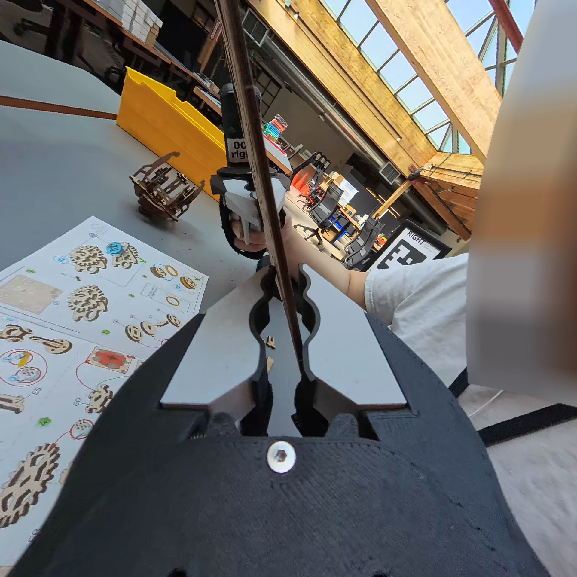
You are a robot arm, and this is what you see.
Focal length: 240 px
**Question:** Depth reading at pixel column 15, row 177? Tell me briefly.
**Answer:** 24.0 centimetres, roughly.

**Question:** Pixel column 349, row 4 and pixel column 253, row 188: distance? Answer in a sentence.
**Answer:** I'd say 726.1 centimetres.

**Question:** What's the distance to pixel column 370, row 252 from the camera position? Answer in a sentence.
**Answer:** The camera is 294.4 centimetres from pixel column 370, row 252.

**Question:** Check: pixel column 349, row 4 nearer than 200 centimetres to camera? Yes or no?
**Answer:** No.

